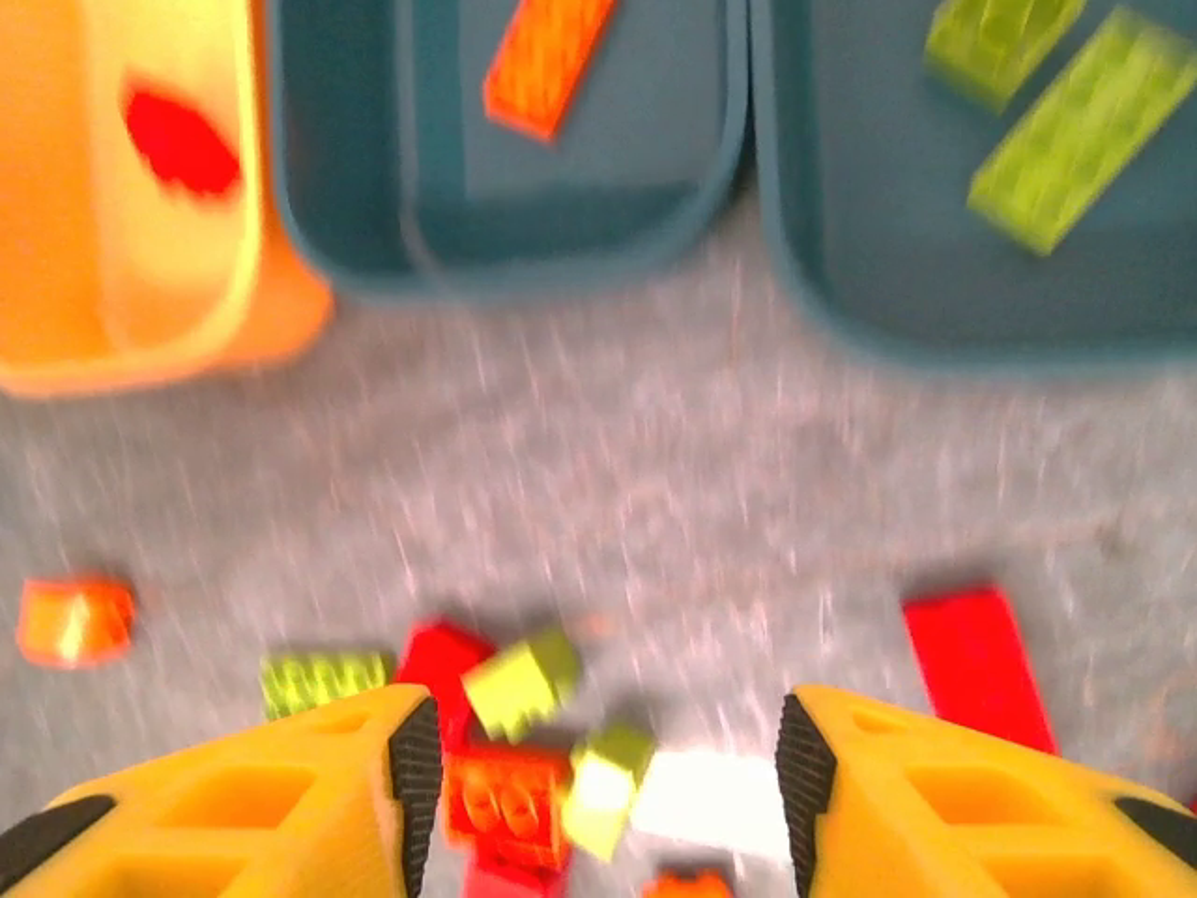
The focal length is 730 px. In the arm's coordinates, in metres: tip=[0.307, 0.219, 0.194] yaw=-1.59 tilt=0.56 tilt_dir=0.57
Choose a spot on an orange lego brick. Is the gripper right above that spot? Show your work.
Orange lego brick: pixel (550, 38)
Where the gripper would land: (773, 541)
Gap right in the image ≈ -0.082 m
Gap up in the image ≈ 0.191 m
Image right, in the arm's axes = (cos(yaw), sin(yaw)) = (cos(-1.59), sin(-1.59)) = (-0.019, -1.000)
Image up, in the arm's axes = (-sin(yaw), cos(yaw)) = (1.000, -0.019)
Move = gap right × image right + gap up × image up = -0.082 × (-0.019, -1.000) + 0.191 × (1.000, -0.019) = (0.193, 0.078) m
Goal = tip + move = (0.307, 0.219) + (0.193, 0.078) = (0.500, 0.297) m
Distance to move = √(0.193² + 0.078²) = 0.208 m
Lined up (within 0.02 m)? 0.208 ≥ 0.02, so no
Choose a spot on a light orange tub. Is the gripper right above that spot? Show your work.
Light orange tub: pixel (139, 281)
Where the gripper would land: (773, 541)
Gap right in the image ≈ -0.300 m
Gap up in the image ≈ 0.114 m
Image right, in the arm's axes = (cos(yaw), sin(yaw)) = (cos(-1.59), sin(-1.59)) = (-0.019, -1.000)
Image up, in the arm's axes = (-sin(yaw), cos(yaw)) = (1.000, -0.019)
Move = gap right × image right + gap up × image up = -0.300 × (-0.019, -1.000) + 0.114 × (1.000, -0.019) = (0.120, 0.298) m
Goal = tip + move = (0.307, 0.219) + (0.120, 0.298) = (0.427, 0.517) m
Distance to move = √(0.120² + 0.298²) = 0.321 m
Lined up (within 0.02 m)? 0.321 ≥ 0.02, so no
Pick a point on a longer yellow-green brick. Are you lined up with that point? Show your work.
Longer yellow-green brick: pixel (1128, 79)
Where the gripper would land: (773, 541)
Gap right in the image ≈ 0.108 m
Gap up in the image ≈ 0.146 m
Image right, in the arm's axes = (cos(yaw), sin(yaw)) = (cos(-1.59), sin(-1.59)) = (-0.019, -1.000)
Image up, in the arm's axes = (-sin(yaw), cos(yaw)) = (1.000, -0.019)
Move = gap right × image right + gap up × image up = 0.108 × (-0.019, -1.000) + 0.146 × (1.000, -0.019) = (0.144, -0.111) m
Goal = tip + move = (0.307, 0.219) + (0.144, -0.111) = (0.451, 0.108) m
Distance to move = √(0.144² + (-0.111)²) = 0.182 m
Lined up (within 0.02 m)? 0.182 ≥ 0.02, so no
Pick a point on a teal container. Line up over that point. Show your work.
Teal container: pixel (408, 195)
Where the gripper would land: (773, 541)
Gap right in the image ≈ -0.149 m
Gap up in the image ≈ 0.139 m
Image right, in the arm's axes = (cos(yaw), sin(yaw)) = (cos(-1.59), sin(-1.59)) = (-0.019, -1.000)
Image up, in the arm's axes = (-sin(yaw), cos(yaw)) = (1.000, -0.019)
Move = gap right × image right + gap up × image up = -0.149 × (-0.019, -1.000) + 0.139 × (1.000, -0.019) = (0.142, 0.146) m
Goal = tip + move = (0.307, 0.219) + (0.142, 0.146) = (0.449, 0.365) m
Distance to move = √(0.142² + 0.146²) = 0.204 m
Lined up before the move (within 0.02 m)? 0.204 ≥ 0.02, so no
